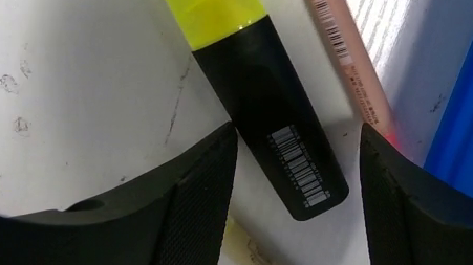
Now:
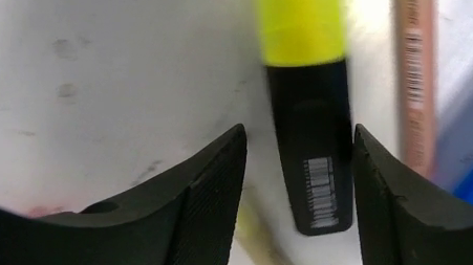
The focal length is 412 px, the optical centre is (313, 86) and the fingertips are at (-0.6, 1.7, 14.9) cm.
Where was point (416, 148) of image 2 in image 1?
[366, 105]
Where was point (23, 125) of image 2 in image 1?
out of view
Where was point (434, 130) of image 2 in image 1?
[379, 82]
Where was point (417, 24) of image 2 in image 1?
out of view
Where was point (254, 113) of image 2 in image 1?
[208, 107]
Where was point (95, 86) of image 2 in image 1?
[46, 113]
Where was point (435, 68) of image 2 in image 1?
[353, 17]
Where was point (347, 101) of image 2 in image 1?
[285, 59]
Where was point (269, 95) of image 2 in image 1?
[207, 81]
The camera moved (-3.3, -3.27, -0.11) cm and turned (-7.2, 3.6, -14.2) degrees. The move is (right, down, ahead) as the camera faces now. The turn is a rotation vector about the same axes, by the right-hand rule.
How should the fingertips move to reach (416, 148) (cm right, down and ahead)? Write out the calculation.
Same point in image 1: (366, 105)
Lens distortion: small
With the camera's turn undone = (366, 105) rotated by (7.2, -3.6, 14.2) degrees = (340, 63)
Disparity in y = 63 - 148 = -85 px
Pixels from centre = 63 - 86 = -23 px
Depth = (focal length * move down - pixels from centre * move ahead) / disparity = (412 * (-3.27) - (-23) * (-0.11)) / (-85) = (-1347.24 - 2.53) / (-85) = -1349.77 / (-85) = 15.9 cm
Right of the camera = (x - centre x) * depth / focal length = (416 - 313) * 15.9 / 412 = 4.0 cm
Down from the camera = (y - centre y) * depth / focal length = (148 - 86) * 15.9 / 412 = 2.4 cm
Offset = (right, down, depth) - fingertips = (4.0, 2.4, 15.9) - (-0.6, 1.7, 14.9) = (4.6, 0.7, 1.0) cm
Between the fingers? maybe
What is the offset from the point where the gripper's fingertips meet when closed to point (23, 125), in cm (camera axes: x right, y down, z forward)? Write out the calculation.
Same point in image 1: out of view, so can't triangulate
Estimated depth ~ 14.1 cm
Right of the camera ~ -10.1 cm
Down from the camera ~ 1.3 cm
Offset = (right, down, depth) - fingertips = (-10.1, 1.3, 14.1) - (-0.6, 1.7, 14.9) = (-9.5, -0.4, -0.8) cm
Between the fingers? no
